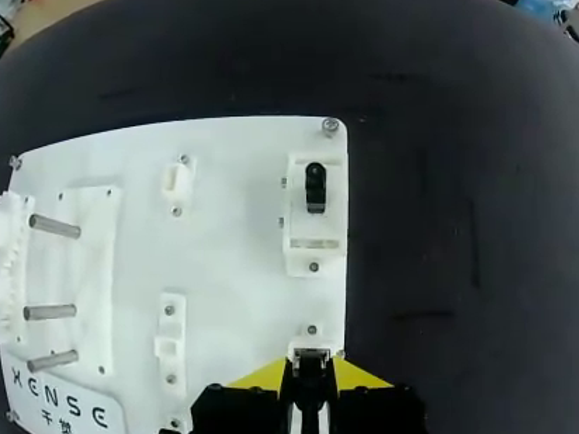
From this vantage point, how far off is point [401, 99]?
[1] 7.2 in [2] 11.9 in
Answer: [1] 7.2 in
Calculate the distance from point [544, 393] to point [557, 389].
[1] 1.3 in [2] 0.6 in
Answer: [2] 0.6 in
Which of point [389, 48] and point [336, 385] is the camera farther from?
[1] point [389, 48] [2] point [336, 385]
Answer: [1] point [389, 48]
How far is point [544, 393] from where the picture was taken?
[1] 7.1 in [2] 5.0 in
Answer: [2] 5.0 in
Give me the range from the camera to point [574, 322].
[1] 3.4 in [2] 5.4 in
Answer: [2] 5.4 in
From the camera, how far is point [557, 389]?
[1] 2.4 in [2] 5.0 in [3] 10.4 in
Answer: [2] 5.0 in
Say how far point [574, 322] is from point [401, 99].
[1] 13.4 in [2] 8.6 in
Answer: [2] 8.6 in
